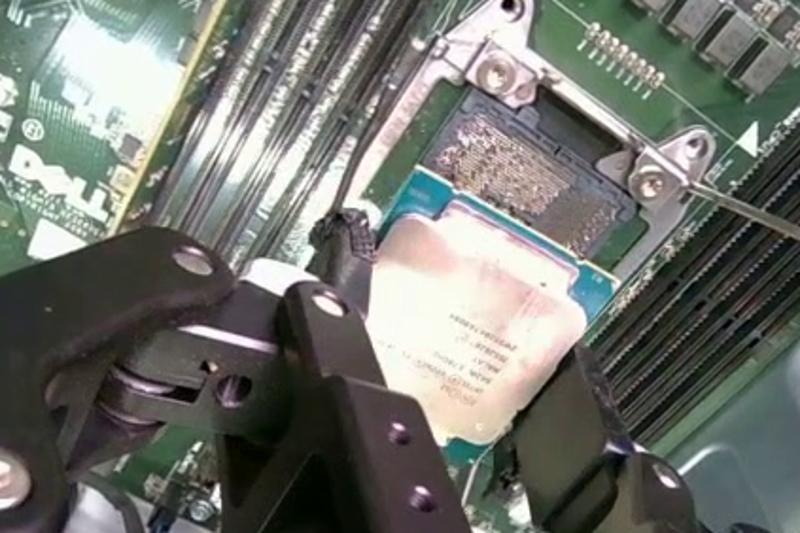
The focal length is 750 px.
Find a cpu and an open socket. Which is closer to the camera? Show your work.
Cpu: pixel (464, 324), depth ~ 14.7 cm
Open socket: pixel (534, 165), depth ~ 18.4 cm
Compare the depths: 14.7 < 18.4
Closer to the camera: cpu
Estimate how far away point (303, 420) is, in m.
0.096
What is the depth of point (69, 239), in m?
0.203
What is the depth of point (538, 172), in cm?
18.5
